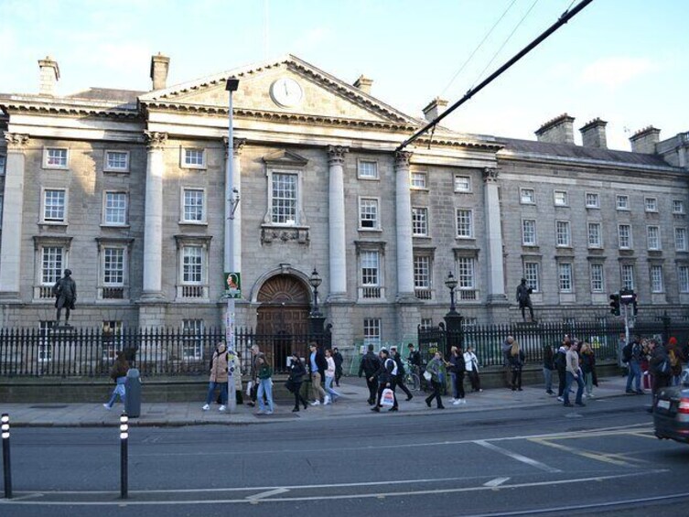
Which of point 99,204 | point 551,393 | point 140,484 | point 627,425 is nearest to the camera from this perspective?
point 140,484

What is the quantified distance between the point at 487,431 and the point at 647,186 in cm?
4556

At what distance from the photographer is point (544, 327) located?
2711 cm

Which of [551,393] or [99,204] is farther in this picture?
[99,204]

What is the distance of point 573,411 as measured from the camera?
18.1m

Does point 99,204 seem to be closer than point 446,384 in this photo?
No

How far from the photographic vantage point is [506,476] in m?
9.41

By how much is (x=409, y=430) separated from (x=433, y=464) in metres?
4.56

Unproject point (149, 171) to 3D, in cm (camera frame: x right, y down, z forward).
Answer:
(-1119, -499, 3517)

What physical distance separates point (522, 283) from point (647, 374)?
13628mm

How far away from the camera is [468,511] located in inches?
293

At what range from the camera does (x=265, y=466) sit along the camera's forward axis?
34.1 feet

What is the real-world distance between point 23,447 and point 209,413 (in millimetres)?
6655

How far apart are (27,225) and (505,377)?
2708 cm

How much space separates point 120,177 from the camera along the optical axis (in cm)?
3646

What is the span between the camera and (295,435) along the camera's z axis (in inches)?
574

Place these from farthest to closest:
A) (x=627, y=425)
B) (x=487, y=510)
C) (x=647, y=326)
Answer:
(x=647, y=326)
(x=627, y=425)
(x=487, y=510)

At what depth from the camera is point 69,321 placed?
3376cm

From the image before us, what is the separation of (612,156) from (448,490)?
51.9 metres

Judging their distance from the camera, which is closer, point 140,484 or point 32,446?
point 140,484

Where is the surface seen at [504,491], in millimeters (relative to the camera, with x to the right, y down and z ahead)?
(2172, 3168, 8439)

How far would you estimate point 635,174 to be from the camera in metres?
52.2

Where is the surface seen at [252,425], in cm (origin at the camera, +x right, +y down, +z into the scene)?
(-254, 459, 1688)
